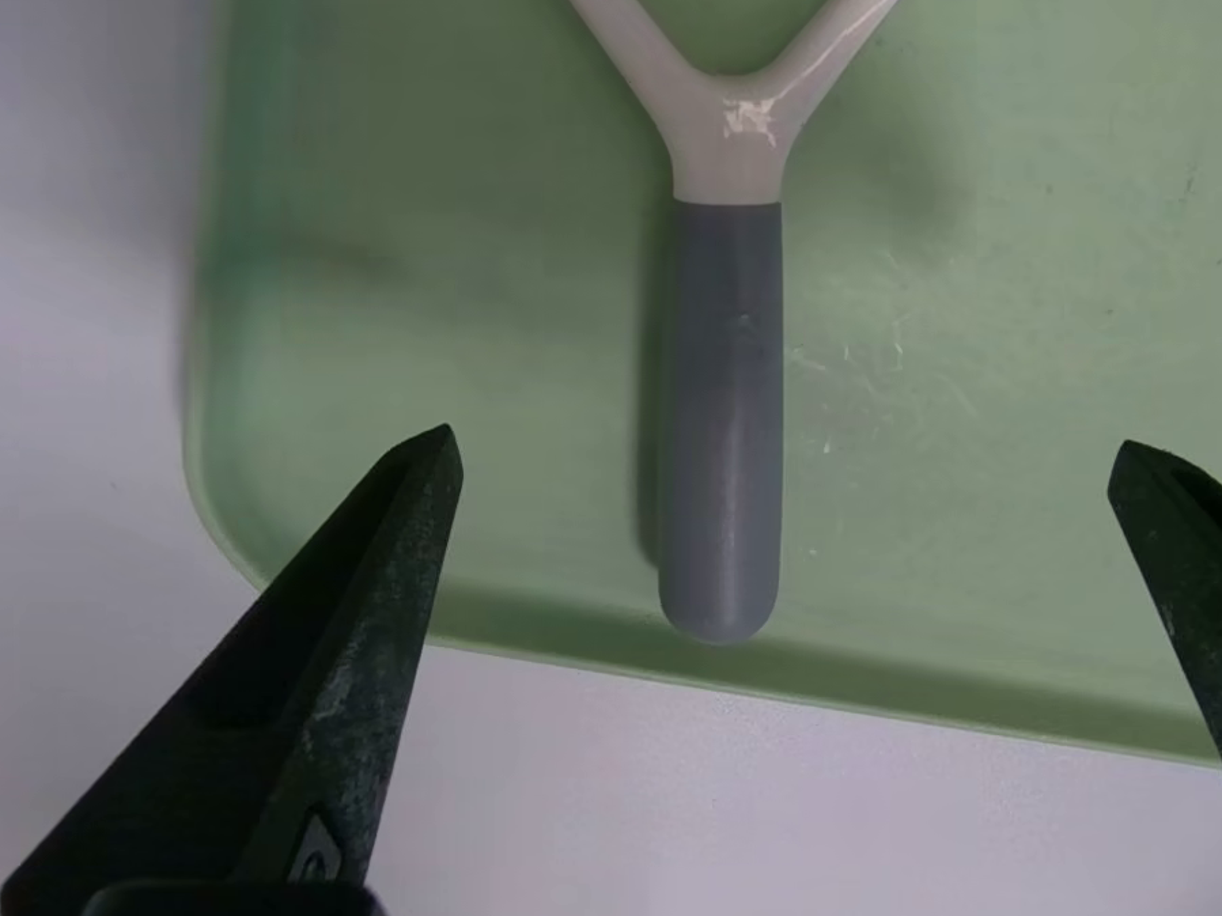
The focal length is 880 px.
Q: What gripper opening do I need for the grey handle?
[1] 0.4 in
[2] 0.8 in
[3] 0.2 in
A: [2] 0.8 in
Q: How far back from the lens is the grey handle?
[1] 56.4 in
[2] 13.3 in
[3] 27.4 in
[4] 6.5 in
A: [4] 6.5 in
